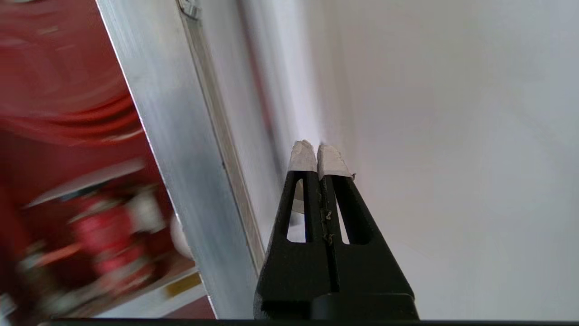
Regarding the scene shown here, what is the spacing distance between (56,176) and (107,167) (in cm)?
10.3

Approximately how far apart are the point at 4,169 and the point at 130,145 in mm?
237

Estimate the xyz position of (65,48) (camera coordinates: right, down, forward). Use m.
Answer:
(-0.397, -0.200, 0.506)

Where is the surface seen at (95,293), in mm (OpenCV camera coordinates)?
(-447, 294, 658)

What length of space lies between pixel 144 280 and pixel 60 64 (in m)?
0.48

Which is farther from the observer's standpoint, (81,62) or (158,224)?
(158,224)

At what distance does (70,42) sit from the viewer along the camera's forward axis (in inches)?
19.94

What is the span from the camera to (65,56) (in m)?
0.51

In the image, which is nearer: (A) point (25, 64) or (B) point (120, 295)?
(A) point (25, 64)

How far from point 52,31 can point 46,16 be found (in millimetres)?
22

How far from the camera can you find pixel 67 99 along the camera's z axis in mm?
531

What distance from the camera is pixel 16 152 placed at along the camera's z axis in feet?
2.01

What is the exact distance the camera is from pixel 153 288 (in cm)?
64.6

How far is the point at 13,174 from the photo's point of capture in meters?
0.62

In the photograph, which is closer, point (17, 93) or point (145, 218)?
point (17, 93)

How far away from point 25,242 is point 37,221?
0.06 meters

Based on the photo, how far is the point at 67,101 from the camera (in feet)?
1.75

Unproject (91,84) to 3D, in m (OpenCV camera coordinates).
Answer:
(-0.369, -0.145, 0.534)

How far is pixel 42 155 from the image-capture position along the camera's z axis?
0.63 m

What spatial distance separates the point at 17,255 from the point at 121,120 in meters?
0.34

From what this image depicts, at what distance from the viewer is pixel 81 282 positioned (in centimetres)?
67.3
